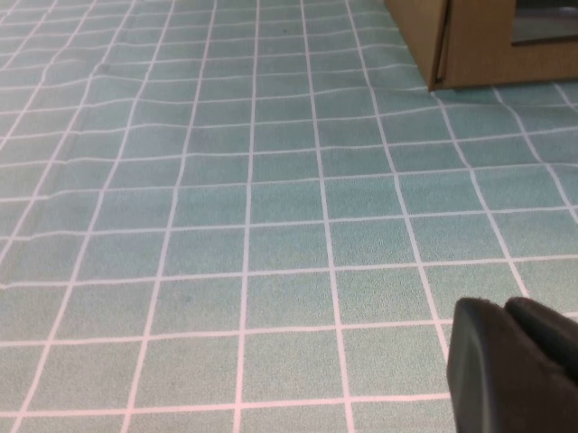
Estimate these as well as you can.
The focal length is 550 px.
Tell me the distance from the viewpoint to the point at column 496, row 147. Give it in cm. Say it as you would aloud. Thirty-seven centimetres
Is the point at column 573, row 33 nearer the camera than the point at column 109, row 41 is? Yes
Which of the point at column 239, row 244 and the point at column 326, row 66 is at the greater distance from the camera? The point at column 326, row 66
Please estimate how far the point at column 239, row 244 lies from the point at column 92, row 417. Give it in cm. Say it as you would aloud. Twelve centimetres
What's the distance from my viewpoint to the point at column 92, row 417, in cm? Say it as you would aloud. Twenty-four centimetres
Quick check: how far is the point at column 109, row 41 from the point at column 496, row 147, in cm? Say it as you would aloud. Thirty-eight centimetres
